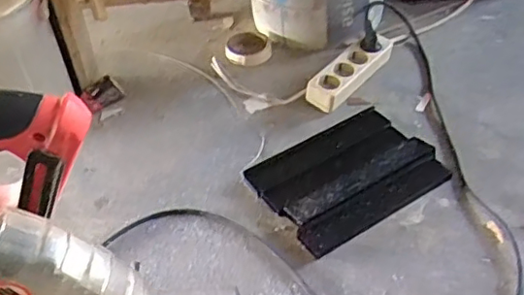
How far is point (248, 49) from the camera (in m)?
1.178
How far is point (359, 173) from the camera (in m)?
0.894
